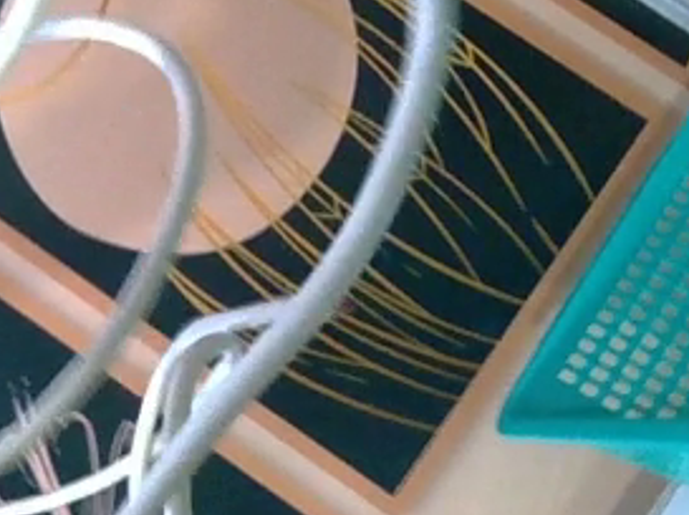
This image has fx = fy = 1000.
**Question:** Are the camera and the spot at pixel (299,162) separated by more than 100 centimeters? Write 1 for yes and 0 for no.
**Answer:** 0

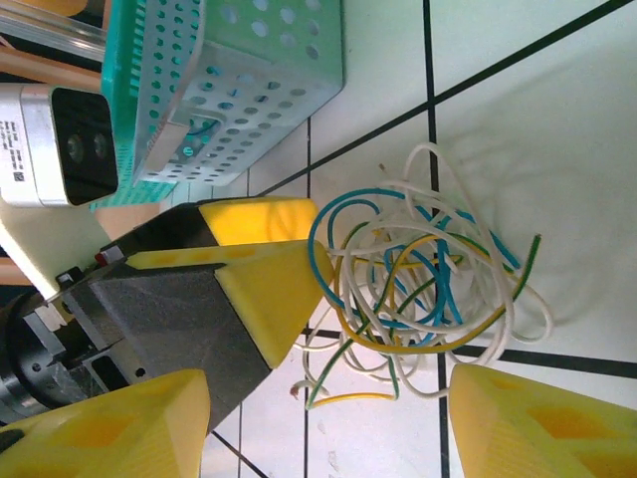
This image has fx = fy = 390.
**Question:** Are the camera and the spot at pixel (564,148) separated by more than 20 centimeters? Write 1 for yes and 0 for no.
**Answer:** 0

